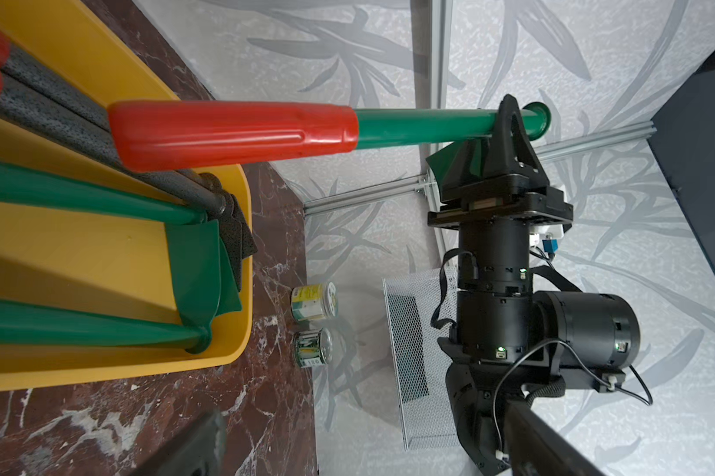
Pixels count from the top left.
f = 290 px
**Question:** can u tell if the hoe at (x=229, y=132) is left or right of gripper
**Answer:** left

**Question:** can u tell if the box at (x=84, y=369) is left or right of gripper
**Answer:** left

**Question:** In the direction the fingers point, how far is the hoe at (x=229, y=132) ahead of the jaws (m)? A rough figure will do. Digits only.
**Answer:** 0.08

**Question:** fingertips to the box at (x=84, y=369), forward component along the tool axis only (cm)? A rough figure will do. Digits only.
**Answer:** 7

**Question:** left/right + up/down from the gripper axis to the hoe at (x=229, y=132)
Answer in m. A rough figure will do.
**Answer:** 0.06 left; 0.07 up

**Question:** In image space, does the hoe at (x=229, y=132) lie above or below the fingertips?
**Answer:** above

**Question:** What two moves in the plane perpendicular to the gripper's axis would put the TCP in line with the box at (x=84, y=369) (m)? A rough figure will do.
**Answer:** 0.17 left; 0.05 down

